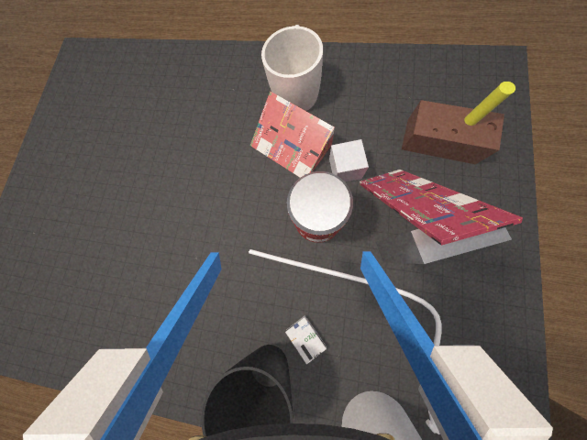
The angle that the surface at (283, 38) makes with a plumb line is 0 deg.
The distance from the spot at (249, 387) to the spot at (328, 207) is 10 in.
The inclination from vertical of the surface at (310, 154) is 58 deg.
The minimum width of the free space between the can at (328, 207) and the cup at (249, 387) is 6 in.
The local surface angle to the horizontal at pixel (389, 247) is 90 deg.
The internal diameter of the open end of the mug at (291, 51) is 3 in.
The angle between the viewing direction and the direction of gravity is 12 deg.
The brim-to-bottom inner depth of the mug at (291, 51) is 3 in.
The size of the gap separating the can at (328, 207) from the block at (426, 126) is 6 in.
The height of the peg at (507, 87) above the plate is 2 in.
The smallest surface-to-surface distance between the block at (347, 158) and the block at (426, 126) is 3 in.
